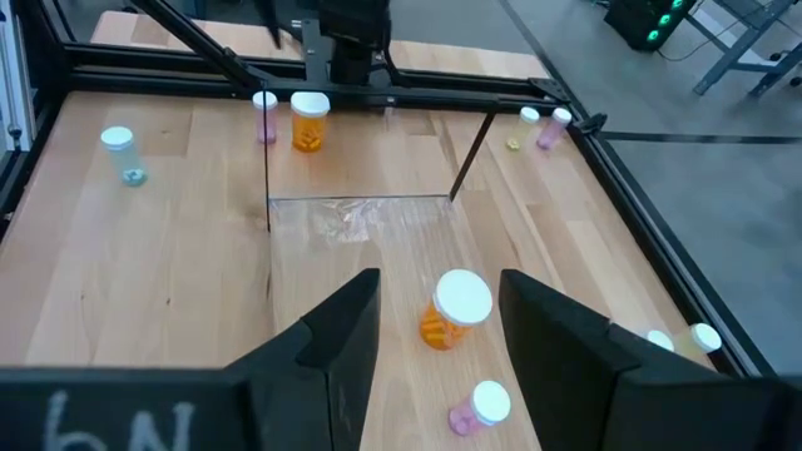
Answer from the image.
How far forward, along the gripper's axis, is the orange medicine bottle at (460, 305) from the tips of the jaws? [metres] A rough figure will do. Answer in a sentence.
In the gripper's forward direction, the gap from the tips to the orange medicine bottle at (460, 305) measures 0.17 m.
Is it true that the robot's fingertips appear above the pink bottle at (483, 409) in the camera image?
Yes.
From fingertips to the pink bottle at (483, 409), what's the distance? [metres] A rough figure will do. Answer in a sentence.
Measured from the fingertips, the pink bottle at (483, 409) is 0.19 m away.
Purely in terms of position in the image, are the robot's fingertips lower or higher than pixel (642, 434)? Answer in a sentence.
The robot's fingertips are higher in the image.
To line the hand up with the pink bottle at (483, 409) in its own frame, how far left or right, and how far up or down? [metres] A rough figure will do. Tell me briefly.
Shift 0.04 m right and 0.15 m down.
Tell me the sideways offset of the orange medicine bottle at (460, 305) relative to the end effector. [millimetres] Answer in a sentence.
The side-to-side move that centers the gripper on the orange medicine bottle at (460, 305) is 34 mm right.
